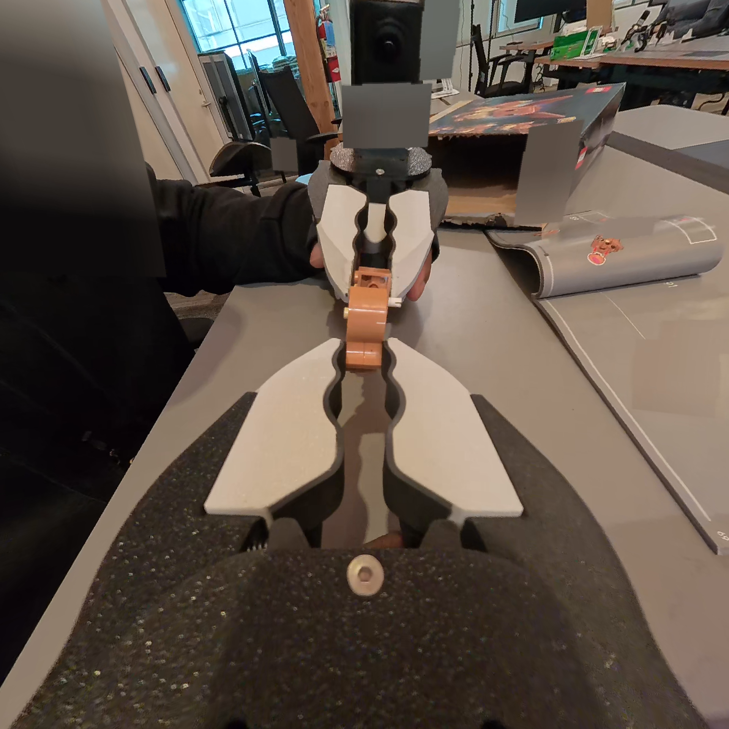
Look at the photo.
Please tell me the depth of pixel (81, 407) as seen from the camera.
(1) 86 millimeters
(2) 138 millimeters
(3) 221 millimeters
3
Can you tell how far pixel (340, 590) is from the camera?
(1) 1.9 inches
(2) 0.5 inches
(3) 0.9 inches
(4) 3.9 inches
1
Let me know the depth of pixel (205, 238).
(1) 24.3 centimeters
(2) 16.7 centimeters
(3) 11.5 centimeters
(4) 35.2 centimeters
4
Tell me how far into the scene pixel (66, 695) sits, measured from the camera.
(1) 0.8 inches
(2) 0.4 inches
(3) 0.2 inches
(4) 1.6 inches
4
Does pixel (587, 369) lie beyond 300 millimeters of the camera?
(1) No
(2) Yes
1
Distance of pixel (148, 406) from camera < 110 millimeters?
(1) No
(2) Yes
1
